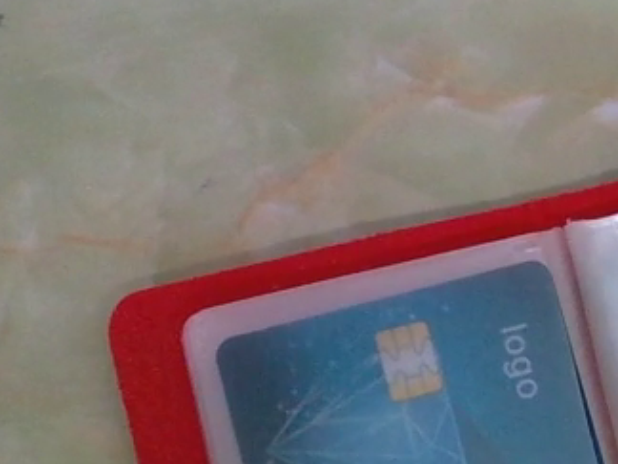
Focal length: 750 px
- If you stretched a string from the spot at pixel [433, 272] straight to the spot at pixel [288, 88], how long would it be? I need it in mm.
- around 41 millimeters
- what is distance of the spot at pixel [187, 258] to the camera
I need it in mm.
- around 125 millimeters
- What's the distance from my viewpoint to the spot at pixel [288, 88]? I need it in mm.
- around 132 millimeters
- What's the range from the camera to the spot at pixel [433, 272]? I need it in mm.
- around 118 millimeters
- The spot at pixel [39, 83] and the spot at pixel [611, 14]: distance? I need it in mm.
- around 101 millimeters
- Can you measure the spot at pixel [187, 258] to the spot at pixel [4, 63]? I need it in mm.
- around 44 millimeters
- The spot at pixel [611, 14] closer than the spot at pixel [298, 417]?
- no
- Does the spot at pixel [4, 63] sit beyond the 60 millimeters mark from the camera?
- yes
